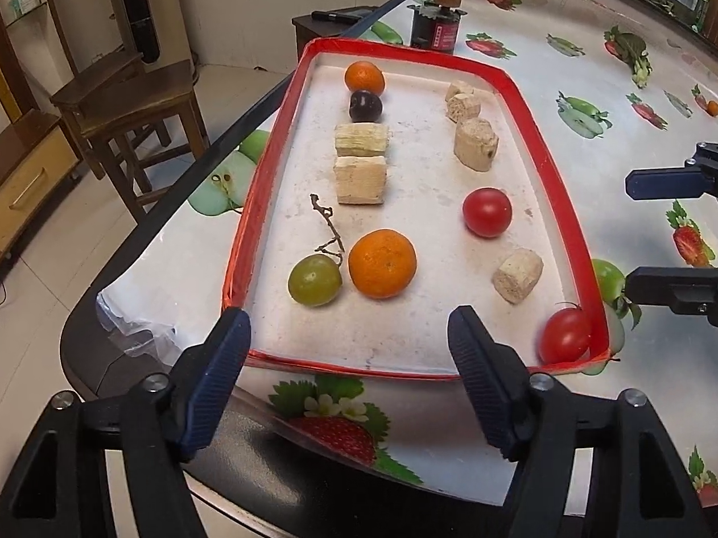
Suppose the green grape located at (313,282) and the red tomato located at (487,208) trade spots. Would the green grape located at (313,282) then be the one farther left in the image? Answer: No
If motion from the red tomato located at (487,208)'s position to the green grape located at (313,282)'s position continued one more equal step, would it end up to the right or left of the green grape located at (313,282)? Answer: Left
